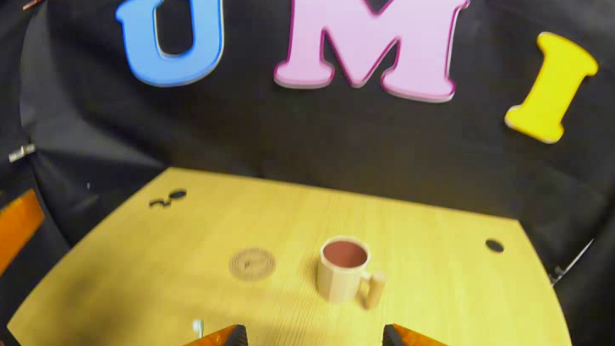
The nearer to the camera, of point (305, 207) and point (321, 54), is point (321, 54).
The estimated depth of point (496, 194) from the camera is 582mm.
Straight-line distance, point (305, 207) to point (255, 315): 336mm.
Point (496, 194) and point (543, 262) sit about 243mm from each other.
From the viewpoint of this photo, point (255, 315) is 366mm away.
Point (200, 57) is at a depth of 514mm.
